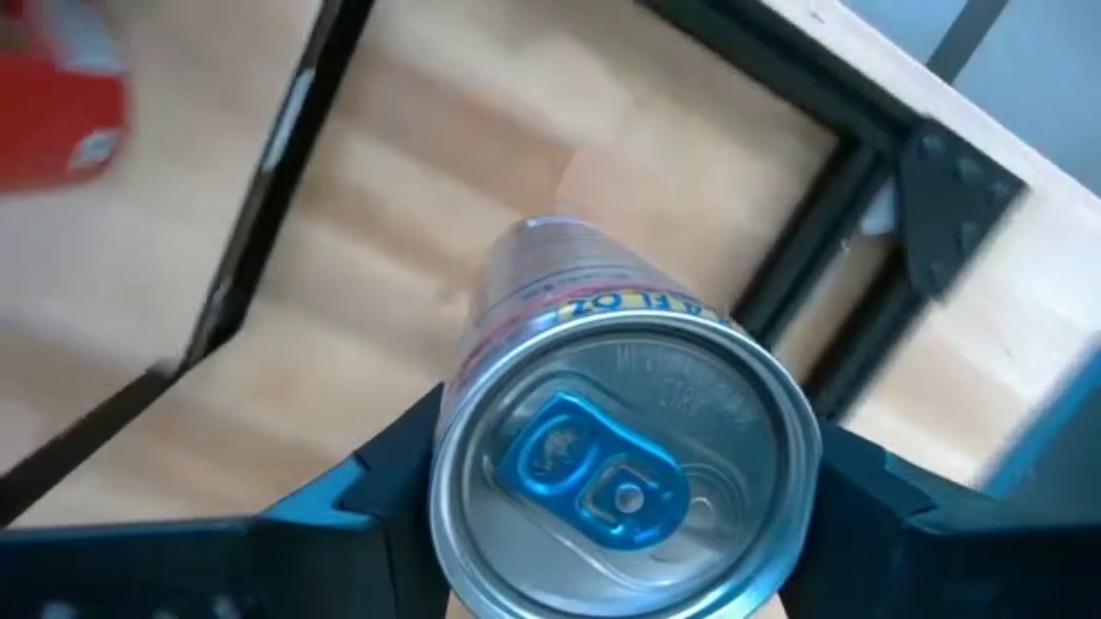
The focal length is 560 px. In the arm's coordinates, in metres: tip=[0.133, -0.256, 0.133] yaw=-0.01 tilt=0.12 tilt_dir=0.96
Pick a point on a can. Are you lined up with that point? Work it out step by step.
Can: at (625, 465)
Going straight down, the gripper lands at: (615, 406)
Offset right in the image ≈ -0.004 m
Offset up in the image ≈ 0.008 m (as if seen from straight overhead; perspective puts the point's pixel below the landing spot)
Image right, in the arm's axes = (cos(yaw), sin(yaw)) = (cos(-0.01), sin(-0.01)) = (1.000, -0.010)
Image up, in the arm's axes = (-sin(yaw), cos(yaw)) = (0.010, 1.000)
Move = offset right × image right + offset up × image up = -0.004 × (1.000, -0.010) + 0.008 × (0.010, 1.000) = (-0.004, 0.008) m
Target = tip + move = (0.133, -0.256) + (-0.004, 0.008) = (0.129, -0.248) m
Length of the move = √((-0.004)² + 0.008²) = 0.009 m
Lined up (within 0.02 m)? 0.009 < 0.02, so yes
